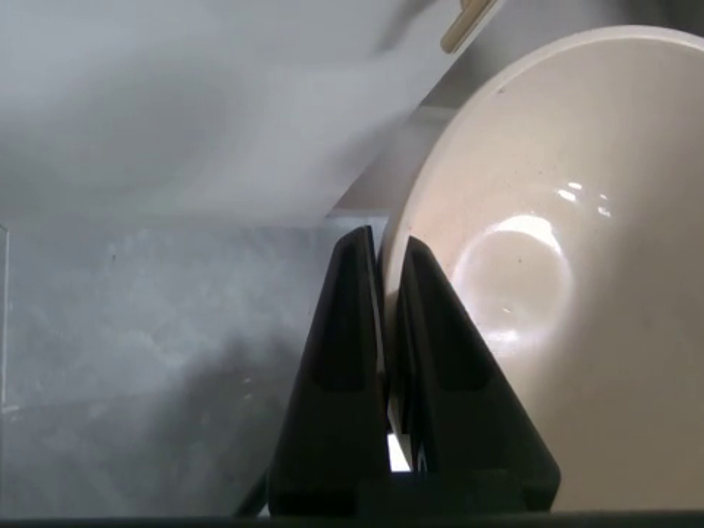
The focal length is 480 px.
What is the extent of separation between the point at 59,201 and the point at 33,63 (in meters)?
0.249

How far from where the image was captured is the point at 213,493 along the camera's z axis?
2.270 ft

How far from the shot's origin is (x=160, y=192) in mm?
495

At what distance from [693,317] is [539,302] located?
50 millimetres

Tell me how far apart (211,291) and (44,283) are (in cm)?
23.2

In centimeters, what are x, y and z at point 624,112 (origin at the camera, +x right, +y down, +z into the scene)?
(8.1, -4.5, 14.2)

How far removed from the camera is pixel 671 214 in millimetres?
161

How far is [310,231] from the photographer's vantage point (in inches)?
32.08

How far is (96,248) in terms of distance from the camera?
2.304ft

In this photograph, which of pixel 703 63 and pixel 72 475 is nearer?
pixel 703 63

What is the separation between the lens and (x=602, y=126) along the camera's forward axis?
0.148m

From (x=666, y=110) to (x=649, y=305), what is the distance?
0.068 m

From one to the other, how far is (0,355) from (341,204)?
0.511 m

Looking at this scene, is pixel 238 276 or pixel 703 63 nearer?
pixel 703 63

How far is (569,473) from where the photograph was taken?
156mm

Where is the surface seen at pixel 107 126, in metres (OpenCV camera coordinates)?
(-0.179, -0.101, 0.347)

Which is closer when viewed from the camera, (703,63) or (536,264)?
(703,63)

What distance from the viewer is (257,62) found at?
0.300 meters

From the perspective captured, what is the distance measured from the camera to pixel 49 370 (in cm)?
65.6

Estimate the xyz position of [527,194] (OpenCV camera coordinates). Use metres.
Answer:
(0.060, -0.024, 0.164)

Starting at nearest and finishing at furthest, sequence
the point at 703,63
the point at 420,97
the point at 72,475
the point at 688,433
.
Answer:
the point at 703,63
the point at 688,433
the point at 420,97
the point at 72,475

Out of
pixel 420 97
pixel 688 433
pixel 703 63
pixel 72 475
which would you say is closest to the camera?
pixel 703 63
